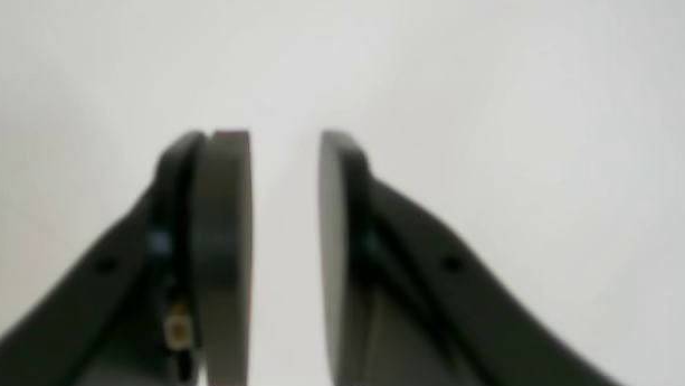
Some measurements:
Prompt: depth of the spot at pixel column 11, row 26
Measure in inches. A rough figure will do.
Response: About 9 inches.

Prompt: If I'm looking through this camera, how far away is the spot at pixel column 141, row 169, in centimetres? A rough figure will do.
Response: About 23 centimetres.

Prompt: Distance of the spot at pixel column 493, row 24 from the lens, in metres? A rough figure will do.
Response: About 0.27 metres.

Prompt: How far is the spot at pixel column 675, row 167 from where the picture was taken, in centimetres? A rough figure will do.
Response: About 27 centimetres.

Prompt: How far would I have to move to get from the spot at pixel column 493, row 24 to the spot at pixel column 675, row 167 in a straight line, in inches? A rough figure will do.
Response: About 4 inches.

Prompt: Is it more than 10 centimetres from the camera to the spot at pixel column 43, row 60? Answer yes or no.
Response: Yes.

